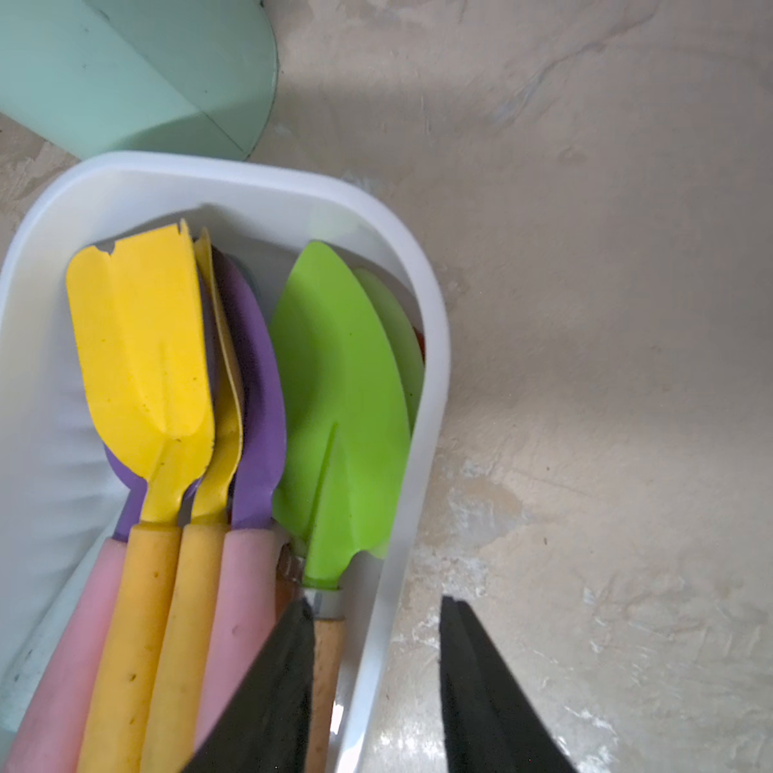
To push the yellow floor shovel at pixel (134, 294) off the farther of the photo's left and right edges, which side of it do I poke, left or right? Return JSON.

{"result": "left"}

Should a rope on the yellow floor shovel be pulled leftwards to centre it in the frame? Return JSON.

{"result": "no"}

